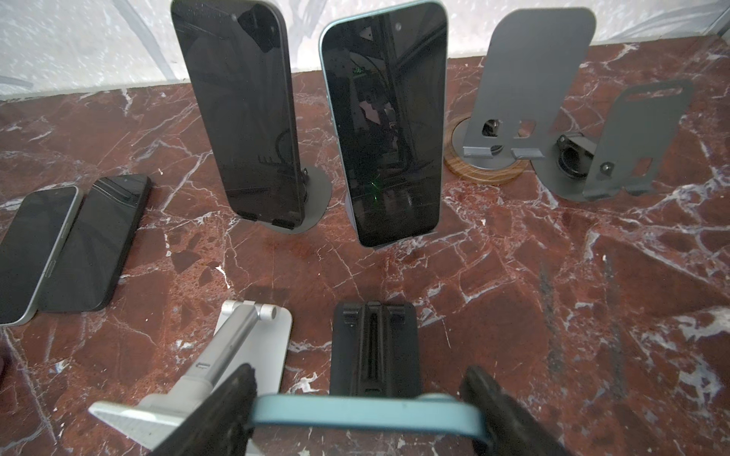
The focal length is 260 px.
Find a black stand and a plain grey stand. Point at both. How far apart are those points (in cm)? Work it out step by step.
Black stand: at (376, 366), depth ~ 15.8 cm
Plain grey stand: at (541, 40), depth ~ 18.3 cm
Offset across the image ~ 23.8 cm
Depth offset = 18.3 - 15.8 = 2.5 cm
Straight-line distance = sqrt(offset across the image**2 + depth offset**2) = sqrt(23.8**2 + 2.5**2) = 23.9 cm
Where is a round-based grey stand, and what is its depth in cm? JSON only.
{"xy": [318, 184], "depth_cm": 28.7}
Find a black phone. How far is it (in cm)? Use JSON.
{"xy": [232, 34], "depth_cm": 14.8}
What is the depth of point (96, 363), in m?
0.229
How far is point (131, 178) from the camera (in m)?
0.303
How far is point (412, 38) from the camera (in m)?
0.138
